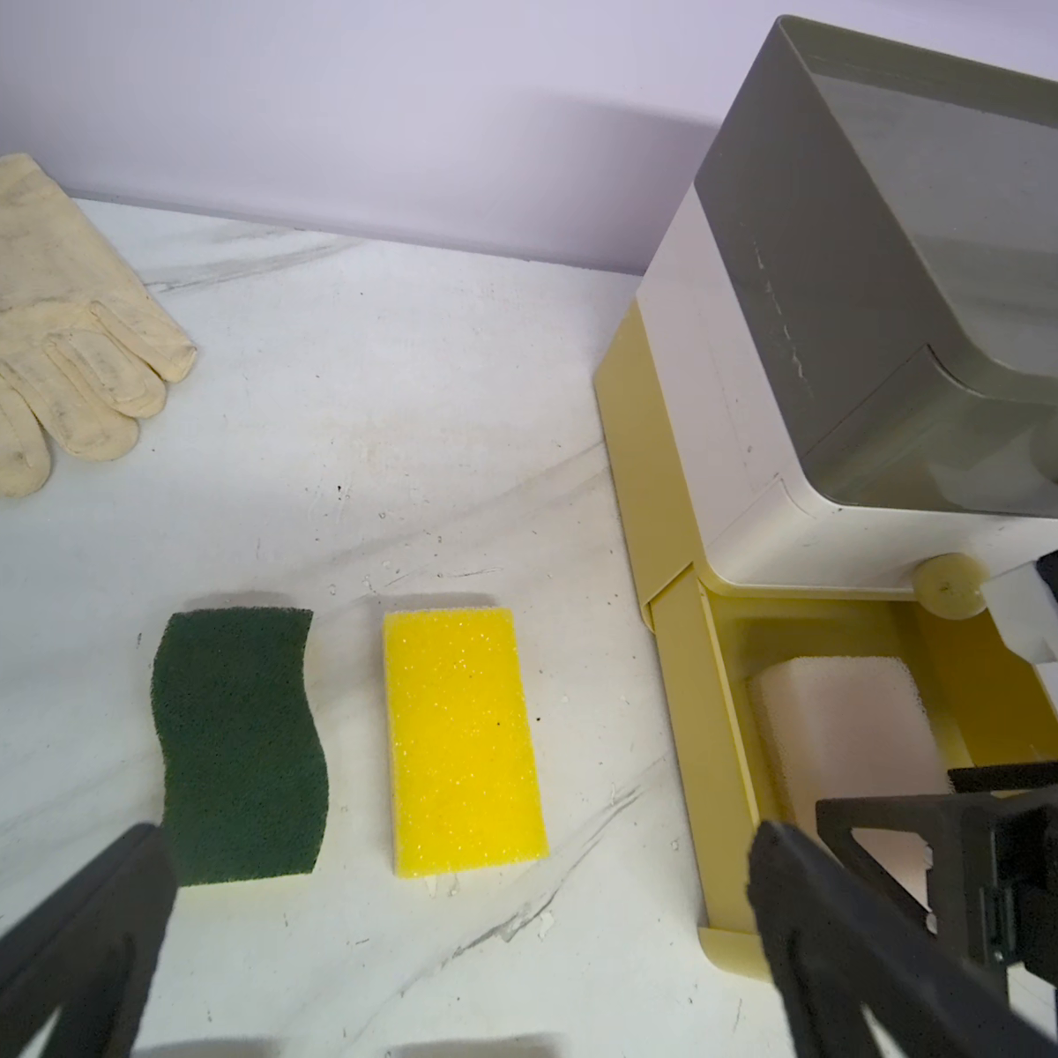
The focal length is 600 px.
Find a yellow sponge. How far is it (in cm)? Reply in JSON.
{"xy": [467, 791], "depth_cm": 27.6}
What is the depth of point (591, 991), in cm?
26.5
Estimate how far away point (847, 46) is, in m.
0.274
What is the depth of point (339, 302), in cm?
43.2
